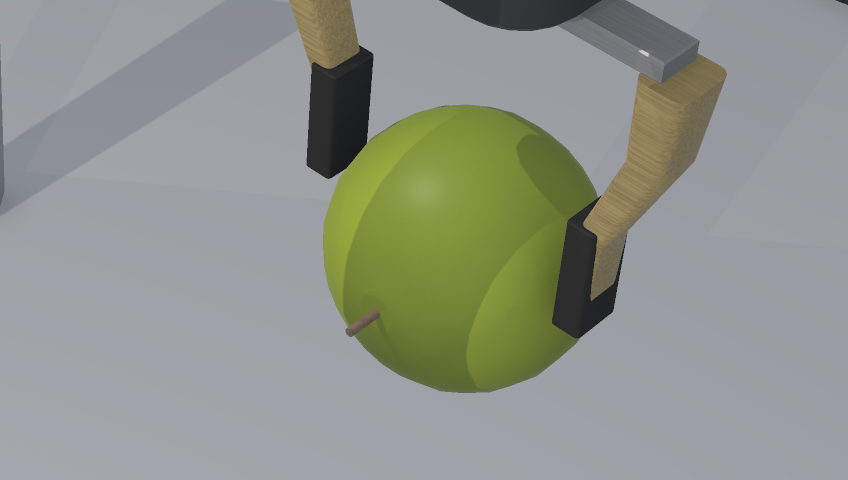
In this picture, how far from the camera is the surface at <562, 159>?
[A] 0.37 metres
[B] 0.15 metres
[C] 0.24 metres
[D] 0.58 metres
[D]
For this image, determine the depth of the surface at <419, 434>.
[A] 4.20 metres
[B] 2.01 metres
[B]
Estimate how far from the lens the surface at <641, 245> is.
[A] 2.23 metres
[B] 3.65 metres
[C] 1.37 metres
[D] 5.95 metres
[A]
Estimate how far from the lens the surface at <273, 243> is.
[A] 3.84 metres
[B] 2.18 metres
[B]
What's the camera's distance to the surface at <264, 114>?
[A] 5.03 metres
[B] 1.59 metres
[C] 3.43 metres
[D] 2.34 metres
[D]
